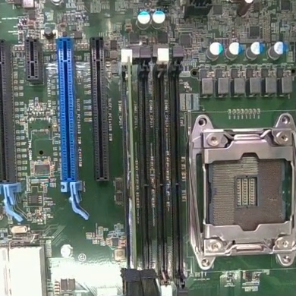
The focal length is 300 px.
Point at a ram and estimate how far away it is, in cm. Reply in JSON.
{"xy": [127, 174], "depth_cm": 19.7}
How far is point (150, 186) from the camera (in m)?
0.20
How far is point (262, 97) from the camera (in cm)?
19.8
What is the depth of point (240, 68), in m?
0.20
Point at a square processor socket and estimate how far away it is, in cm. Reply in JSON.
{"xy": [248, 192], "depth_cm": 19.9}
